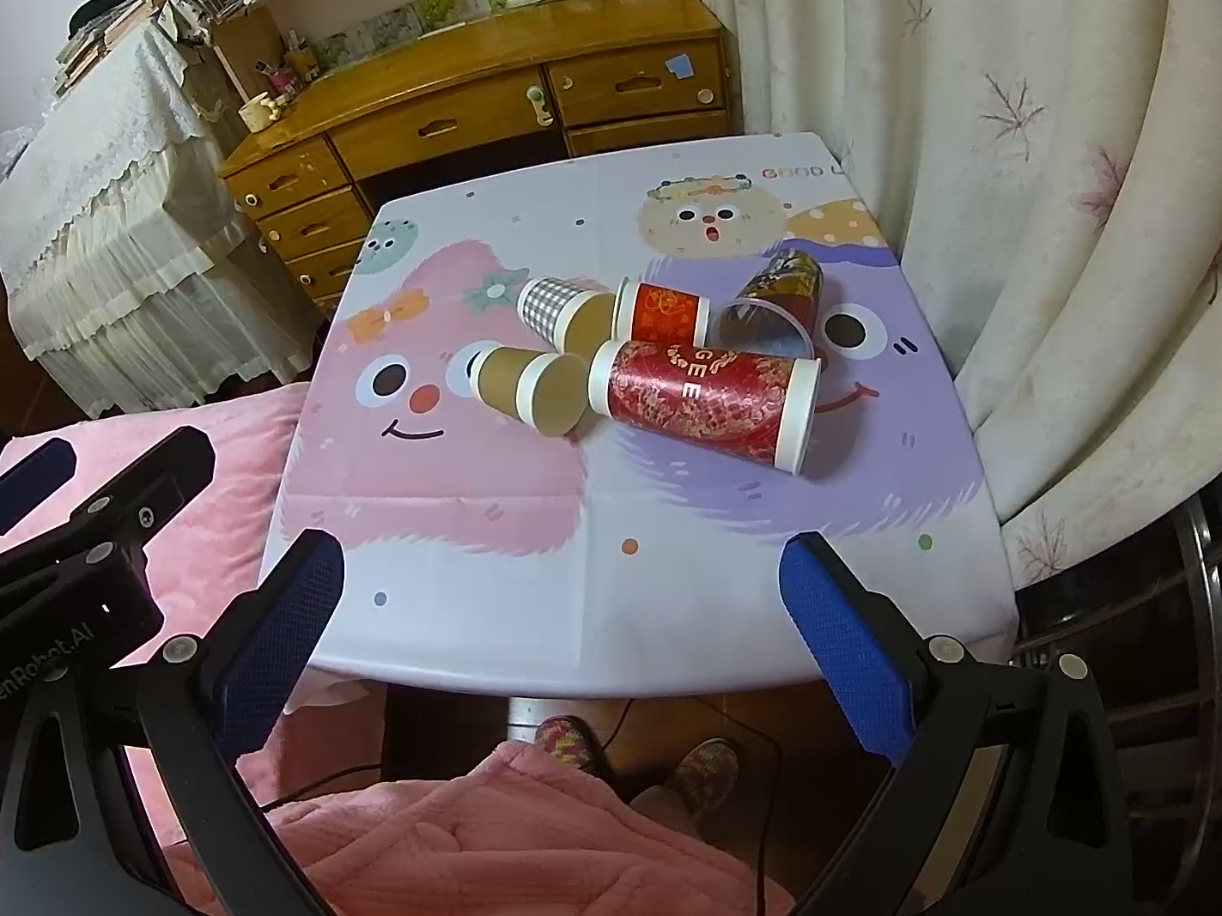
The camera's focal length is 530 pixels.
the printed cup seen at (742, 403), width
7.2cm
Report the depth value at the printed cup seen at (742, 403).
36.1cm
